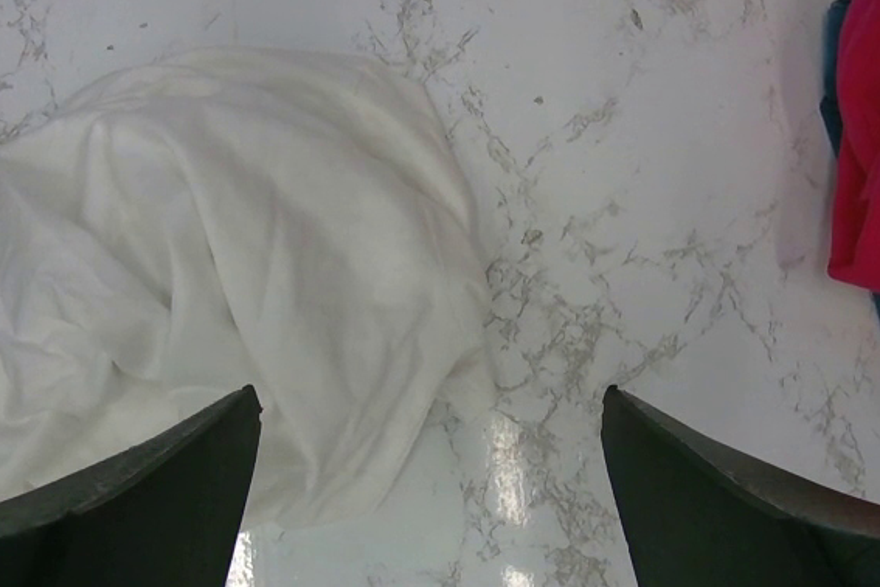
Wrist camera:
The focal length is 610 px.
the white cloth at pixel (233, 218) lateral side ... left
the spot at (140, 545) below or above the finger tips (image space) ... below
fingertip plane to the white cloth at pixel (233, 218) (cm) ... 11.5
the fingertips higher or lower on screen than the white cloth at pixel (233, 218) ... lower
